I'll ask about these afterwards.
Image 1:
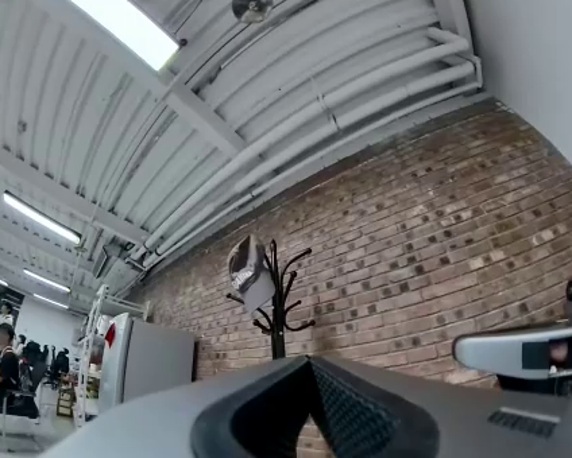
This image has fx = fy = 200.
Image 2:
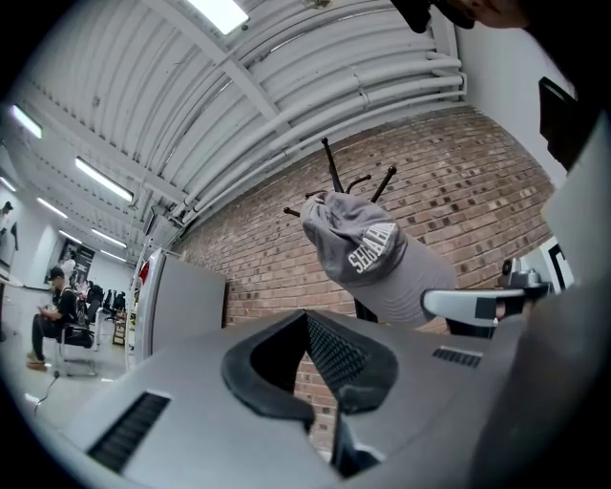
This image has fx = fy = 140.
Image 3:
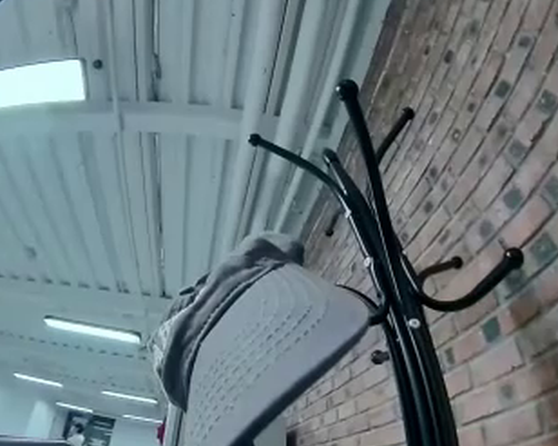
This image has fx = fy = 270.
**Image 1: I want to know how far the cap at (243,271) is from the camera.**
About 25.6 inches

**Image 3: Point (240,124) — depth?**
About 59.6 inches

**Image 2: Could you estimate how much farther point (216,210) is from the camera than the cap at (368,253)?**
About 68.6 inches

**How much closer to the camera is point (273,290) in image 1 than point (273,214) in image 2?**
21.5 inches

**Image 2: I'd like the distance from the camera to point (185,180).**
About 66.7 inches

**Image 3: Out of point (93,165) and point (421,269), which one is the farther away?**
Point (93,165)

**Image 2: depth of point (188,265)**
About 31.9 inches

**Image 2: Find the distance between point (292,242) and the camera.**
About 37.5 inches

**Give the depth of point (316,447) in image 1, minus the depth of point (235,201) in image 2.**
-43.3 inches

